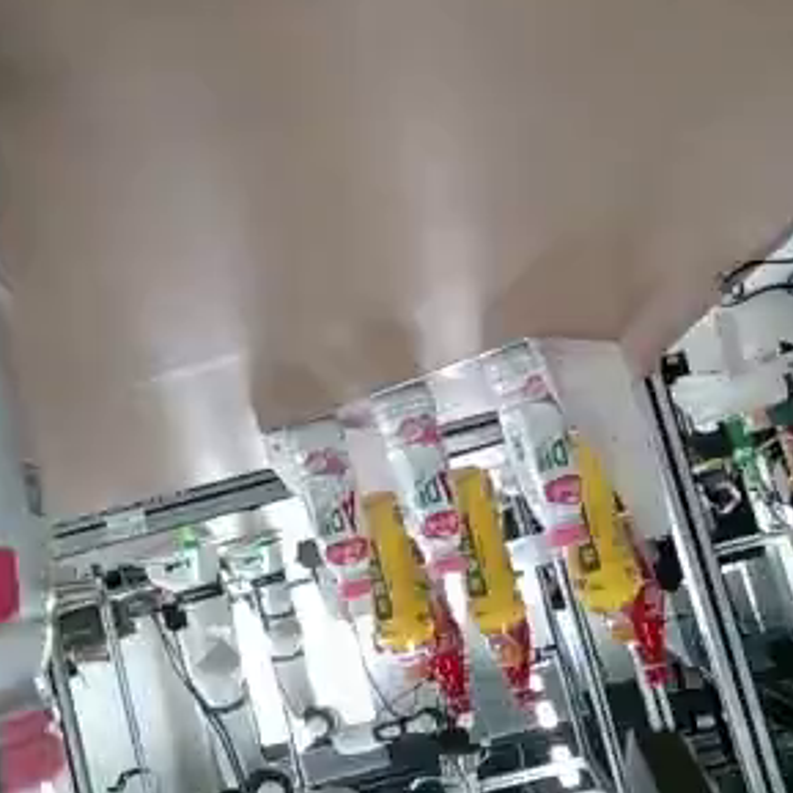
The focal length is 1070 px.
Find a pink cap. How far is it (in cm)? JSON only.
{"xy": [31, 753], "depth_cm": 28.7}
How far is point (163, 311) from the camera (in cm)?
60.3
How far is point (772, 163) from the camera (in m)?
0.630
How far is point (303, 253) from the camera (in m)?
0.566
